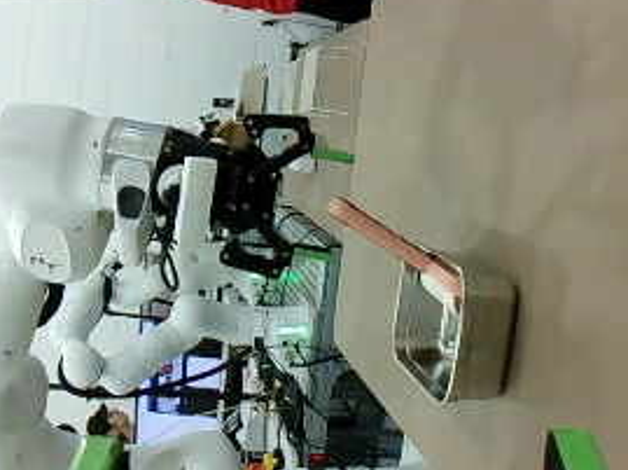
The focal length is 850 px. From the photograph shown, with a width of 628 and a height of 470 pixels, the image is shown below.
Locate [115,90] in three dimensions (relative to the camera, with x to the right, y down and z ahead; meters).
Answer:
(-1.005, -0.730, 4.145)

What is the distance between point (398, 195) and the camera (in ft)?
3.604

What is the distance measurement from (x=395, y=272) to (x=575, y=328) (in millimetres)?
477

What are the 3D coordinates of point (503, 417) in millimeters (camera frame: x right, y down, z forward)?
(167, 162, 724)

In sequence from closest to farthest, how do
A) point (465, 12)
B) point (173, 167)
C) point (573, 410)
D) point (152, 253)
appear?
point (573, 410), point (173, 167), point (152, 253), point (465, 12)

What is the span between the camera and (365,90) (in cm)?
132.0

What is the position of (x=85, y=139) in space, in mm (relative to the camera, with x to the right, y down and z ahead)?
(-206, -86, 736)

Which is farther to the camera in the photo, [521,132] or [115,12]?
[115,12]

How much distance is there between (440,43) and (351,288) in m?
0.444

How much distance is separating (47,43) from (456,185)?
3.592 metres

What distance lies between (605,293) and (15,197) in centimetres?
52.4

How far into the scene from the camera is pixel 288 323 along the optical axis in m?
2.359

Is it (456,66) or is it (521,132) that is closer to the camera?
(521,132)

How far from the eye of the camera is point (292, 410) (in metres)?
2.440

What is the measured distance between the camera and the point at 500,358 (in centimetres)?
71.7

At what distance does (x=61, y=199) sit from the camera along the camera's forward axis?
74.5 centimetres

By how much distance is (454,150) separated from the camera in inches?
36.22

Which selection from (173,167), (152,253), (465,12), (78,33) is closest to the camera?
(173,167)

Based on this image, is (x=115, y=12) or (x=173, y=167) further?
(x=115, y=12)

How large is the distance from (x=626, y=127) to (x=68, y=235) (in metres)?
0.498

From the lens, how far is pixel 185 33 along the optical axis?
4.175m

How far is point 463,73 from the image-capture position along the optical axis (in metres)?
0.911

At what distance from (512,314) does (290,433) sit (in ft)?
5.918
